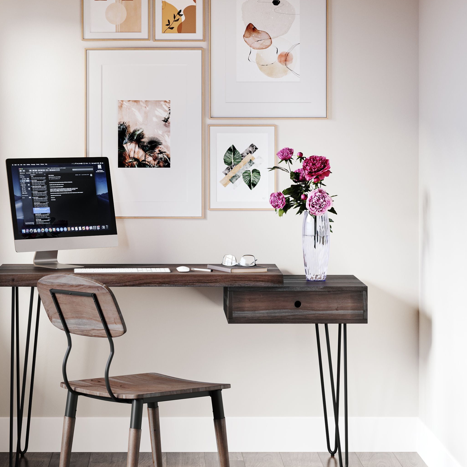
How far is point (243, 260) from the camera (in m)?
3.621
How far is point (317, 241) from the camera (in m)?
3.553
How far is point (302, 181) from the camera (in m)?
3.572
